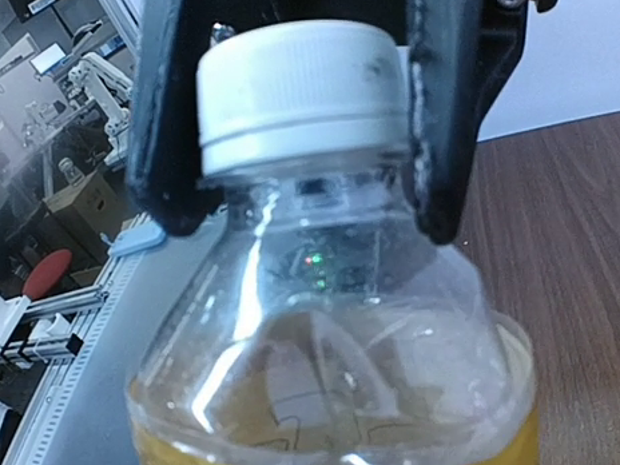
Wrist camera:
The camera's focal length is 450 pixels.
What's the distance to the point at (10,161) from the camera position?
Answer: 109.6 inches
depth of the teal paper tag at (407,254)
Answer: no teal paper tag in this image
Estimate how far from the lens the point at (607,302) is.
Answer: 13.3 inches
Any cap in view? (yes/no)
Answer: yes
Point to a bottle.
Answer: (332,398)
